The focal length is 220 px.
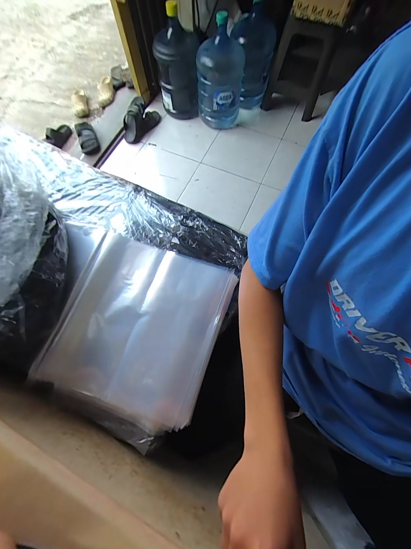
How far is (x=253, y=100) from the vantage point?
144.1 centimetres

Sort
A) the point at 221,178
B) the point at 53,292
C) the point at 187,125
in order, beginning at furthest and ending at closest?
the point at 187,125 → the point at 221,178 → the point at 53,292

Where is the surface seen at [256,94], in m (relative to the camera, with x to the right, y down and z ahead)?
(0.333, -1.169, 1.407)

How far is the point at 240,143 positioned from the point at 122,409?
155.4cm

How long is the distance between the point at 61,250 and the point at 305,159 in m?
0.454

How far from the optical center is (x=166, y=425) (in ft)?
1.261

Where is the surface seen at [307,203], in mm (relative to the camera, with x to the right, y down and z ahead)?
(100, -69, 212)

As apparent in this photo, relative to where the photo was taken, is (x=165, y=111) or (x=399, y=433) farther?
(x=165, y=111)

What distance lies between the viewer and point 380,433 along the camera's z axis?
0.337 metres

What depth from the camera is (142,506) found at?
0.288 meters

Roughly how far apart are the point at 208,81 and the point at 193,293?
1348 mm

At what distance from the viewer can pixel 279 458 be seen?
23.2 cm

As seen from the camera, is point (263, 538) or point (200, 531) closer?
point (263, 538)

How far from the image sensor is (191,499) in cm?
36.4

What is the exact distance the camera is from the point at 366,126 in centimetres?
15.5

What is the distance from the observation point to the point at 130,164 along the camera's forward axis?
1.345 meters

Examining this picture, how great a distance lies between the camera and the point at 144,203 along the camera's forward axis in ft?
1.825

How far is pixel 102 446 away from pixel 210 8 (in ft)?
6.724

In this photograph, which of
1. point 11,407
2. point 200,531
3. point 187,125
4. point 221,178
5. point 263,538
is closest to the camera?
point 263,538

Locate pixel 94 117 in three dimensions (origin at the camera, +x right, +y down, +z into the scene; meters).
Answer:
(-0.808, -1.144, 1.604)

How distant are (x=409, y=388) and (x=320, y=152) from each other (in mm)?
234

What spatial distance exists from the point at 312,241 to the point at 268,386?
18.2 centimetres

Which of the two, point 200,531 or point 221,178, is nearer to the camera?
point 200,531
